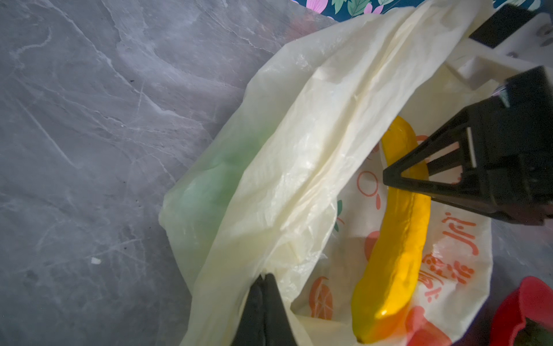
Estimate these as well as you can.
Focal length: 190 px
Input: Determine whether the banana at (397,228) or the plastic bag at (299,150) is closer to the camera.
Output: I'd say the plastic bag.
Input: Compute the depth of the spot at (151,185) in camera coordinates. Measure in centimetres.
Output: 15.5 cm, roughly.
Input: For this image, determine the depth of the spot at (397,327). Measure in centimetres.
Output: Depth: 13.1 cm.
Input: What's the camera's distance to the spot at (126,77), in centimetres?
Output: It's about 18.2 cm away.
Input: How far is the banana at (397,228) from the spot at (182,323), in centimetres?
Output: Roughly 16.8 cm in a straight line.
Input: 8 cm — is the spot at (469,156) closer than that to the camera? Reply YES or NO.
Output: NO
